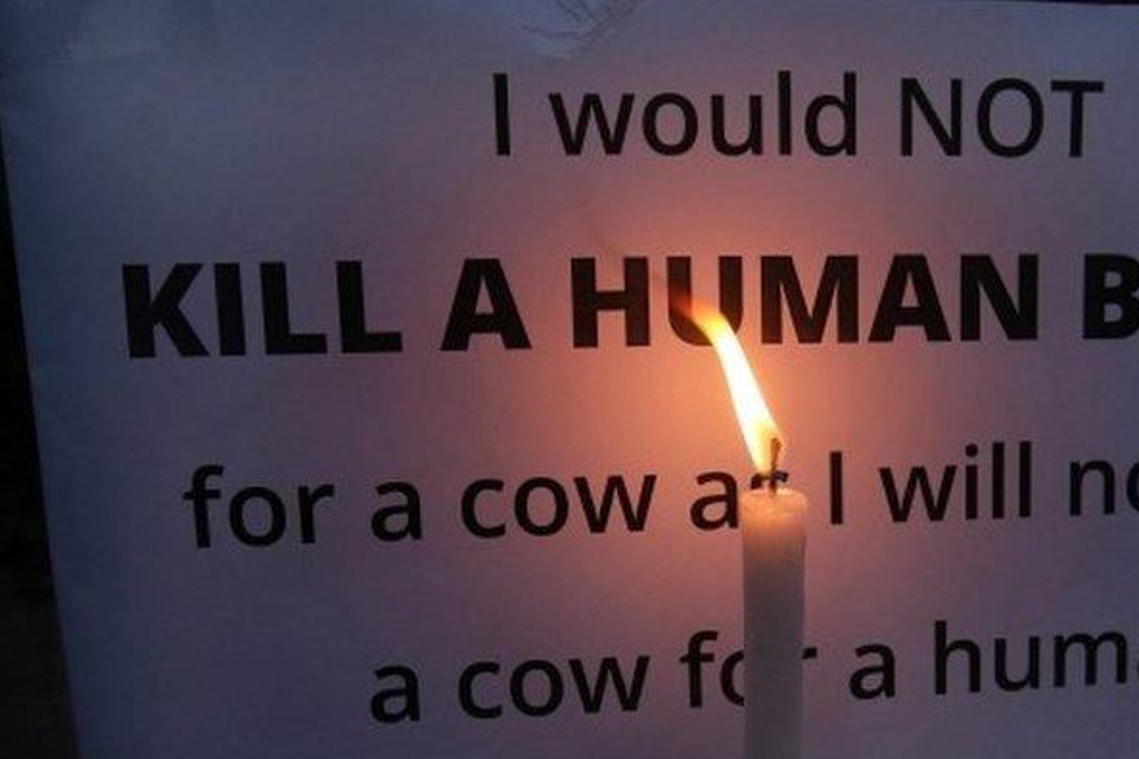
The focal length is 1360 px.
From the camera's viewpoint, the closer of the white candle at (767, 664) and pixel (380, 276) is the white candle at (767, 664).
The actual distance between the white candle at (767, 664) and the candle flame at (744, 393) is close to 5.6 centimeters.
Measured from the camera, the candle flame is 27.6 centimeters away.
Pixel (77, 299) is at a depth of 30.7 centimeters.
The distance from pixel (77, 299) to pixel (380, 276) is 6.8 centimeters.
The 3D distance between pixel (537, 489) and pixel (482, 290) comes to 4.8 centimeters.
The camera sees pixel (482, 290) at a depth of 31.3 centimeters.
